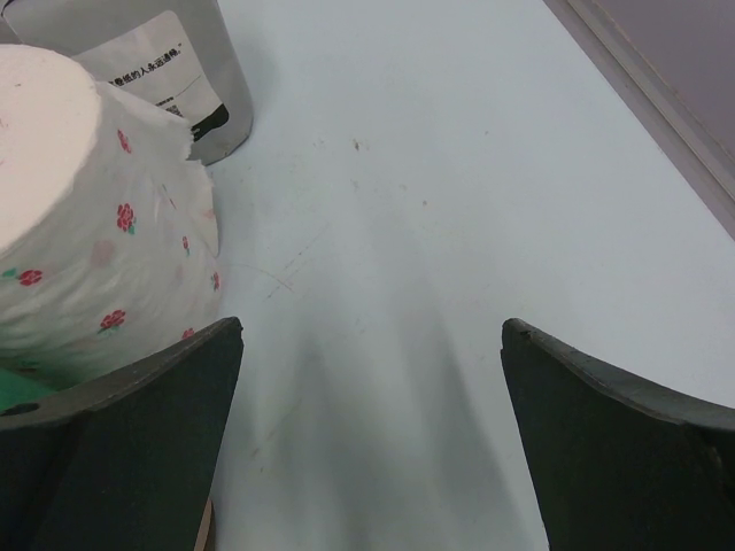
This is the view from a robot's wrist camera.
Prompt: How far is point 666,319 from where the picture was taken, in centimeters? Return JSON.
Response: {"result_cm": 21.0}

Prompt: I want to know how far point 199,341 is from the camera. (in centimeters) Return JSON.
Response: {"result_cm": 11.9}

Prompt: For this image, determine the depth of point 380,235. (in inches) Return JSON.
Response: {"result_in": 9.7}

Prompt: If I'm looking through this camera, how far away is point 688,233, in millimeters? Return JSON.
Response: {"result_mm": 231}

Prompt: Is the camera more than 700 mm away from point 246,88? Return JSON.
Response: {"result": false}

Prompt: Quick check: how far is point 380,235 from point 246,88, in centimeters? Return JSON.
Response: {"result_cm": 13.1}

